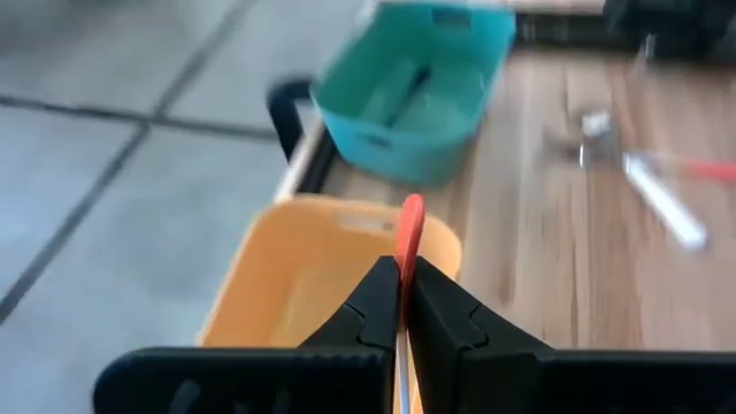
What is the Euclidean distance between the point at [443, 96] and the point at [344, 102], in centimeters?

Approximately 11.6 centimeters.

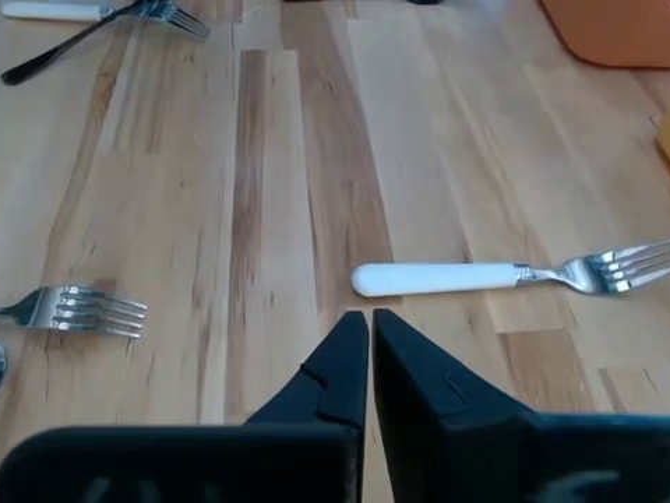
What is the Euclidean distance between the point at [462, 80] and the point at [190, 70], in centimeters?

Approximately 20.5 centimeters.

